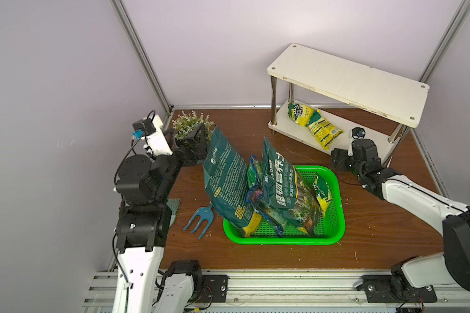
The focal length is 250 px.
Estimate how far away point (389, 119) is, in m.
0.737
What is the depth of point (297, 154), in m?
1.054
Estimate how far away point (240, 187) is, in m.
0.769
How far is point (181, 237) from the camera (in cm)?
85.3
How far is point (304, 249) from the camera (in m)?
0.819
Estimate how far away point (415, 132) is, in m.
1.191
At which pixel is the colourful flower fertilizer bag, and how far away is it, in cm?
(255, 176), 78.2 cm
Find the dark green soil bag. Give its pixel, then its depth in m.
(227, 185), 0.726 m
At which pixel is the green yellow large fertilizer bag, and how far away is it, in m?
(285, 188), 0.726 m
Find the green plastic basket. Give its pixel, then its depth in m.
(264, 232), 0.853 m
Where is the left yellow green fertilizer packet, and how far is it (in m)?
(305, 115), 1.068 m
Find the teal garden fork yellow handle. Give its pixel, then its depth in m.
(200, 212), 0.888 m
